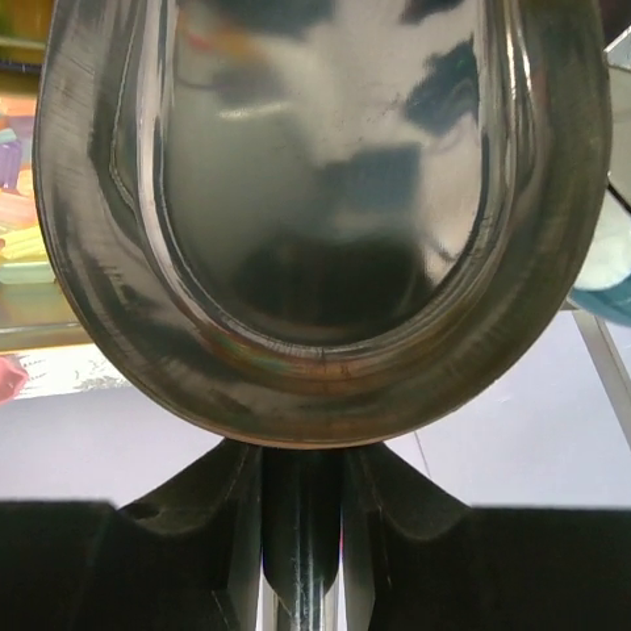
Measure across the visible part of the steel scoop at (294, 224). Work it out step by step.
Physical size ≈ 10.3 cm
Endpoints: (42, 224), (593, 224)
Size in the image = 593 − 42 = 551 px
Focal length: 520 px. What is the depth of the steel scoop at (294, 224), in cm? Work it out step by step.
Distance = focal length × physical size / size in the image = 520 × 10.3 / 551 = 9.7 cm
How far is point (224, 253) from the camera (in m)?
0.107
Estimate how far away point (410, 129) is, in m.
0.105
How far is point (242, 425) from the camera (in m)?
0.091
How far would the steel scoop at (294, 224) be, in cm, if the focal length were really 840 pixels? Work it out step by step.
Distance = focal length × physical size / size in the image = 840 × 10.3 / 551 = 15.7 cm
